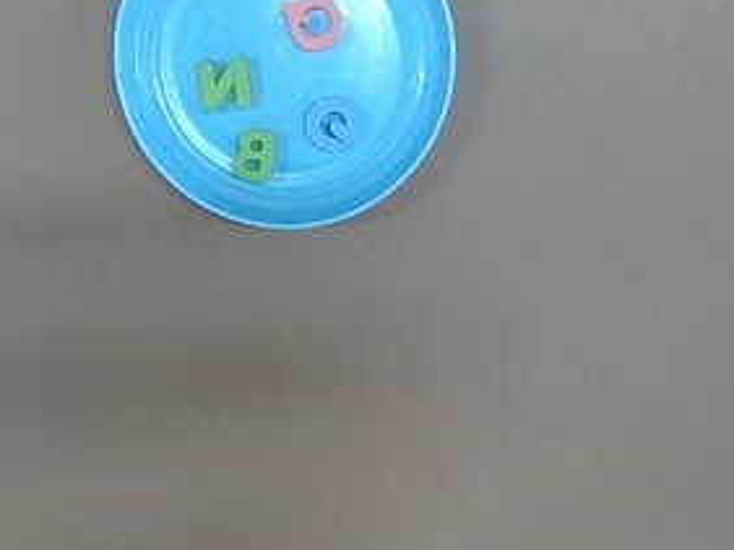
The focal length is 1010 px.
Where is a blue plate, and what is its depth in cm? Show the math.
Pixel: (285, 37)
Endpoints: (115, 56), (454, 56)
Size in pixels = 454 − 115 = 339 px
Physical size ≈ 19.6 cm
Depth = focal length × physical size ÷ size in pixels = 1010 × 19.6 ÷ 339 = 58.4 cm
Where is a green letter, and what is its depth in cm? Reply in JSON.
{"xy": [238, 82], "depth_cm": 60.2}
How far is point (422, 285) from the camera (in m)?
0.633
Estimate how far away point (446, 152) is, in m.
0.617
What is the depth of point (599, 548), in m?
0.666
